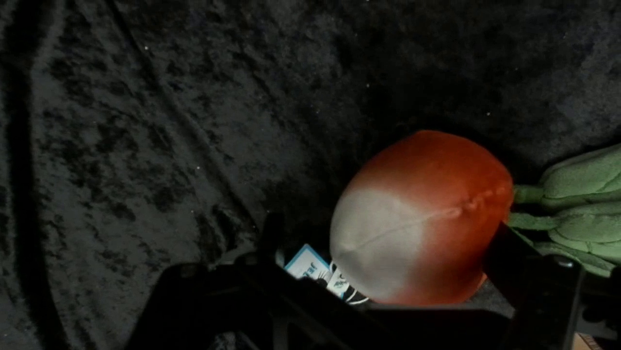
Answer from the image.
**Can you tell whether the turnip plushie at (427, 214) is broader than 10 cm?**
No.

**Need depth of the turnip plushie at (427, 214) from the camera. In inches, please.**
About 5.2 in.

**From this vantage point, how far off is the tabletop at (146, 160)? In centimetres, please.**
About 18.6 cm.

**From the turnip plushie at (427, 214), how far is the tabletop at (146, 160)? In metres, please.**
About 0.142 m.

